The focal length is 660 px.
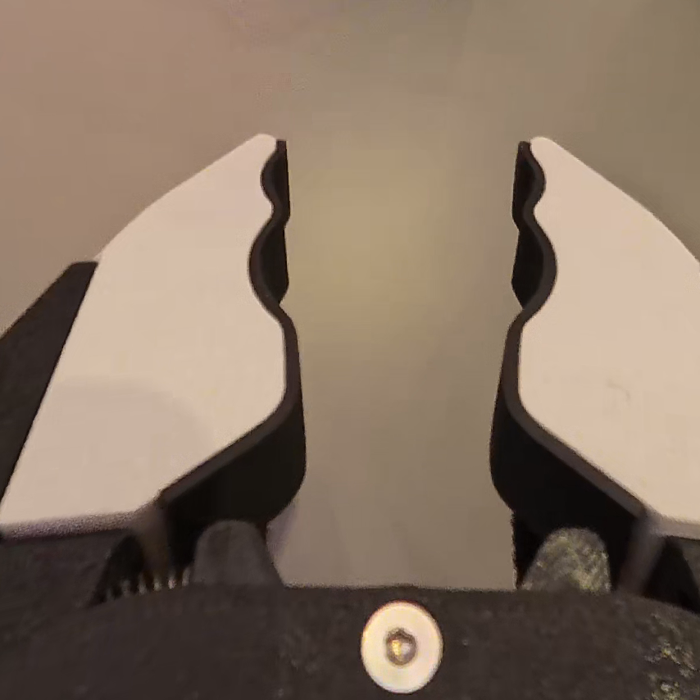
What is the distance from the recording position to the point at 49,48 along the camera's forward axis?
31.5cm

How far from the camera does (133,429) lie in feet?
0.249

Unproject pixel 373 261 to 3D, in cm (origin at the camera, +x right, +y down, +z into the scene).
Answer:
(1.3, -4.9, 34.5)

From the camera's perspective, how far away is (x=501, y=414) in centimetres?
8.0

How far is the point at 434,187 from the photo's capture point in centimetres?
34.8

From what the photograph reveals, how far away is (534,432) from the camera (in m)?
0.073

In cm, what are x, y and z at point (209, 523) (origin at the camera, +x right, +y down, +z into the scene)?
(-1.4, 1.6, 7.5)

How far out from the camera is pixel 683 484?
0.224 ft

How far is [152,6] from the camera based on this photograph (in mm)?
321

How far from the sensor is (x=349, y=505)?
34.6cm

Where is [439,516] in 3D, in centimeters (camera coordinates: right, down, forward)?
(4.7, 7.6, 35.4)

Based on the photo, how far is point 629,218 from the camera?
98 mm

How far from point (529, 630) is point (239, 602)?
23 mm
